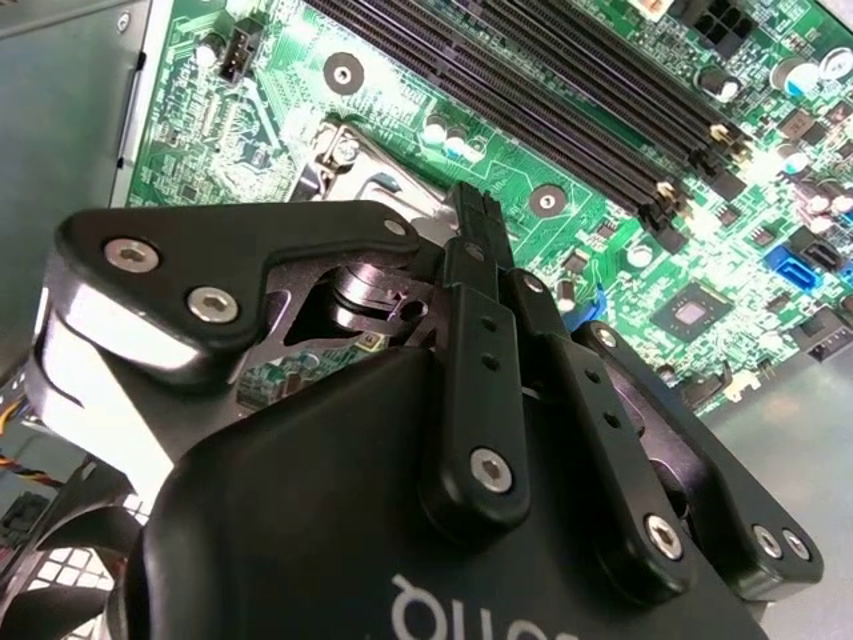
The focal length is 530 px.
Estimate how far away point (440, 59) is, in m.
0.146
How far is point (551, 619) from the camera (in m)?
0.063
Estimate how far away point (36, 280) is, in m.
0.176
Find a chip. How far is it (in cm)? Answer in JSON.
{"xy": [697, 306], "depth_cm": 19.5}
